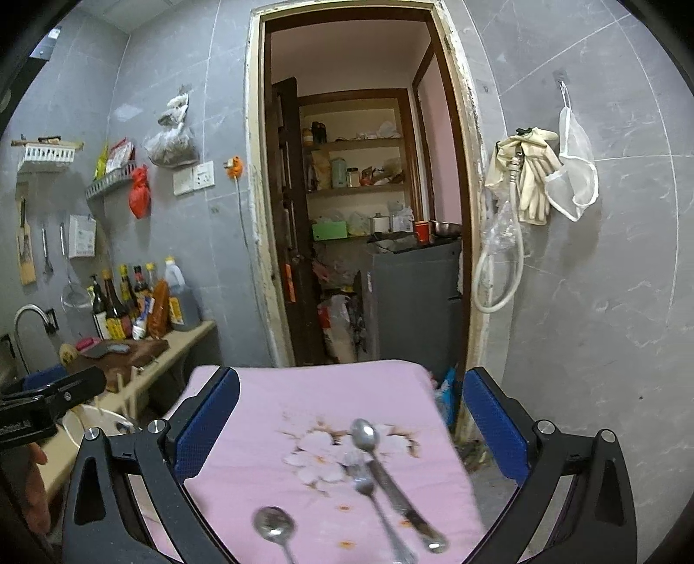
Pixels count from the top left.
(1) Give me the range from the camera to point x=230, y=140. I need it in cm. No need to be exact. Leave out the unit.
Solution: 70
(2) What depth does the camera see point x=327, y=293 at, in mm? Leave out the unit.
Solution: 1924
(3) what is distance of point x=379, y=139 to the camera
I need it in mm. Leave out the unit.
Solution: 1806
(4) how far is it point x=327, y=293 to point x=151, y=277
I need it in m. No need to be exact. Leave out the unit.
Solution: 1.27
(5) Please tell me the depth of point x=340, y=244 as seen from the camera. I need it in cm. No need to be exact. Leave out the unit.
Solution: 204
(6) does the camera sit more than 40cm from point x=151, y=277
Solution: yep
